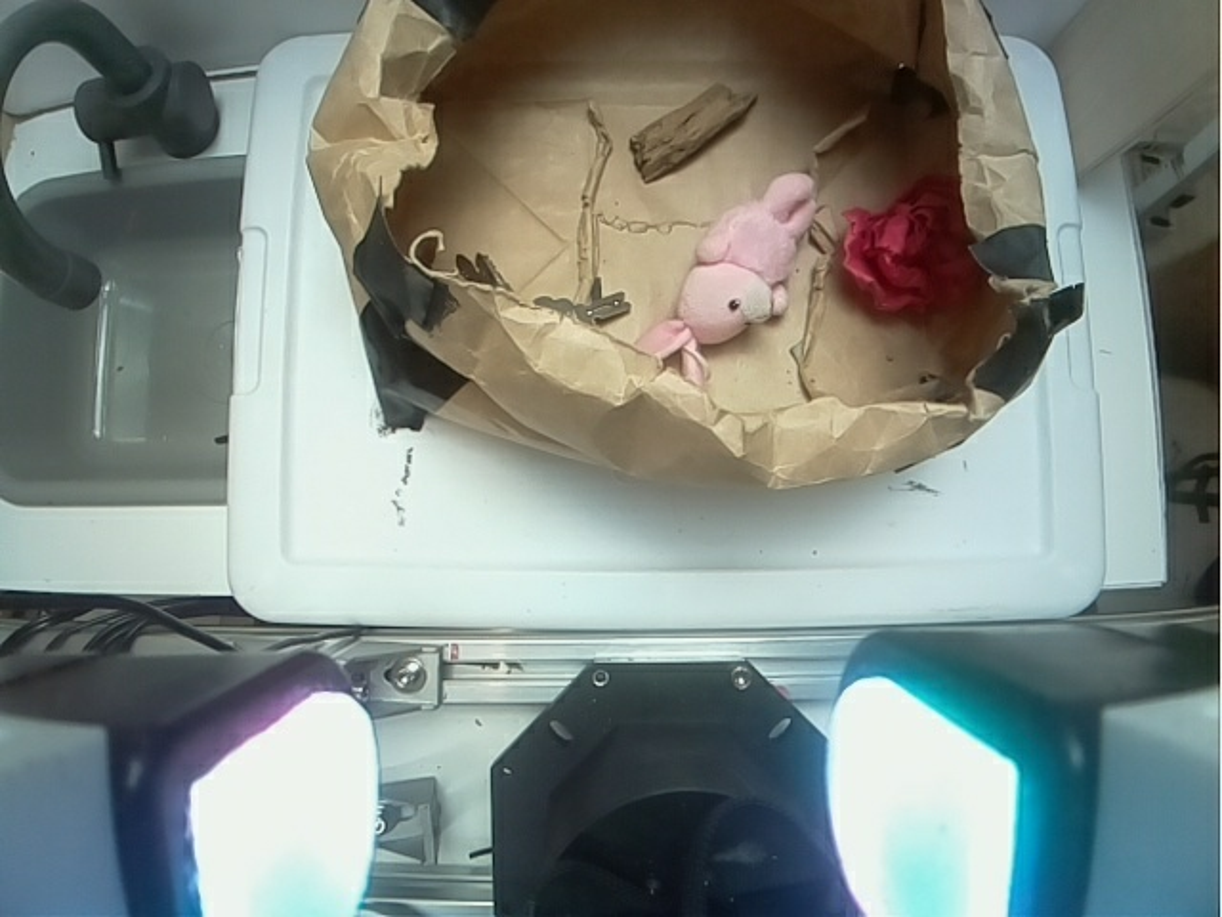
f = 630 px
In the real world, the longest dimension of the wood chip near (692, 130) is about 6.5 cm.
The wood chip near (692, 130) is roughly 2.3 cm across.
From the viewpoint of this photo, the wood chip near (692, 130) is 28.8 cm away.
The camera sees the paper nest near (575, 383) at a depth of 17.9 cm.
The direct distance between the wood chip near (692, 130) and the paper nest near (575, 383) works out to 18.0 cm.
